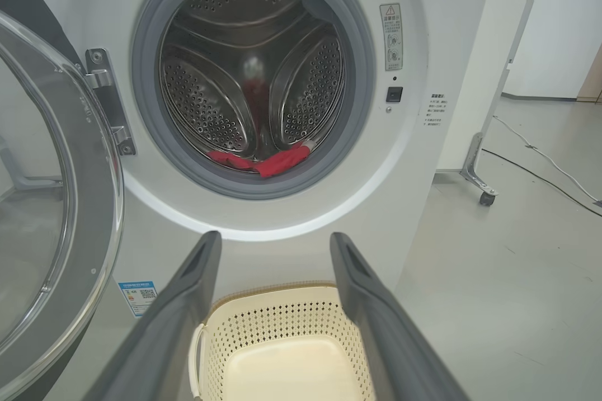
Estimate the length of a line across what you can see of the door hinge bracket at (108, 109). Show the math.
Physical size ~ 13.5 cm
Opposite edges: (91, 49), (122, 155)
Size in pixels = sqrt((122 - 91)**2 + (155 - 49)**2) = 110 px
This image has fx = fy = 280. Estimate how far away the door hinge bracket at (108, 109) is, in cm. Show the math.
Distance from the camera = focal length * physical size / size in pixels = 280 * 13.5 / 110 = 34.4 cm
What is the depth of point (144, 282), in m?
0.500
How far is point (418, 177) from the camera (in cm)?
43.4
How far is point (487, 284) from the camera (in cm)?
66.3
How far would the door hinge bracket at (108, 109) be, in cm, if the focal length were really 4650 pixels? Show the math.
Distance from the camera = focal length * physical size / size in pixels = 4650 * 13.5 / 110 = 570.7 cm
